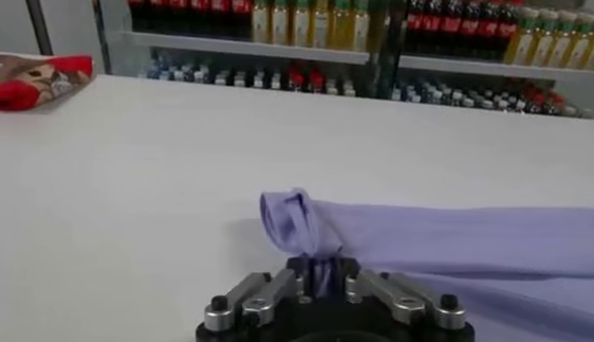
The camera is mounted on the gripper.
Query: Depth to the lavender cloth at pixel column 303, row 223, please.
Result: 10.7 inches.
Query: From the camera, how far is pixel column 207, row 161?
Result: 14.1 inches.
Query: Depth to pixel column 384, row 91, please.
Result: 50.3 inches.
Query: Pick the farther one: pixel column 453, row 121 or pixel column 509, row 6.
Result: Pixel column 509, row 6.
Query: Distance, pixel column 74, row 140 to the lavender cloth at pixel column 303, row 223?
Result: 10.5 inches.
